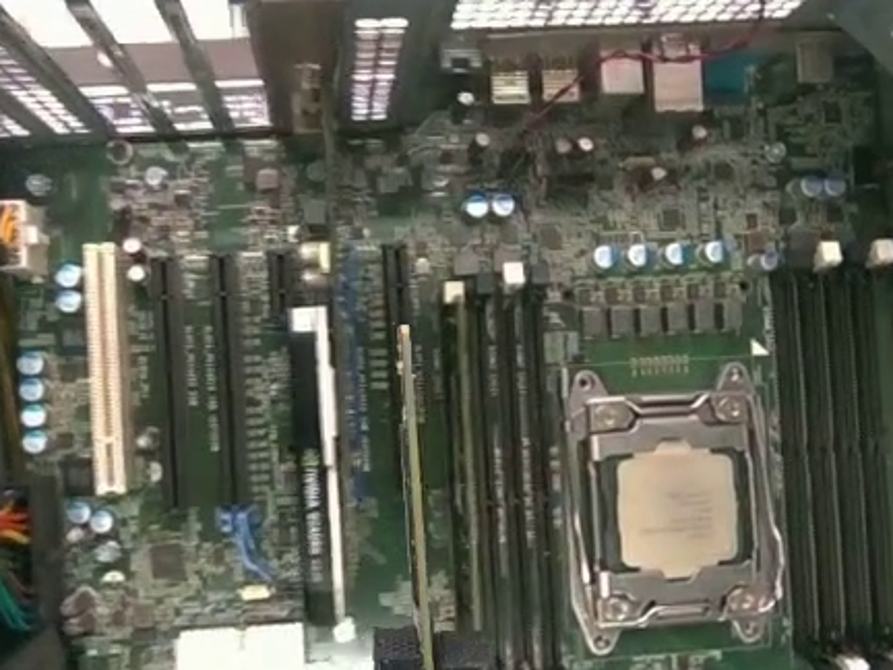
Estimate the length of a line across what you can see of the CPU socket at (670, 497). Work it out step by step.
Physical span: about 8.2 cm
Endpoints: (664, 396), (679, 623)
Span in the image = sqrt((679 - 664)^2 + (623 - 396)^2) = 227 px
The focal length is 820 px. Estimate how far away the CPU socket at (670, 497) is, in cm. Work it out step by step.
Depth = focal length * physical span / span in the image = 820 * 8.2 / 227 = 29.6 cm
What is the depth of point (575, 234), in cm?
30.0
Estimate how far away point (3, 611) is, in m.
0.26
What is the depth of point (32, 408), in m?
0.28
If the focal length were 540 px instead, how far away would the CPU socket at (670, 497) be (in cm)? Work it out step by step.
Depth = focal length * physical span / span in the image = 540 * 8.2 / 227 = 19.5 cm
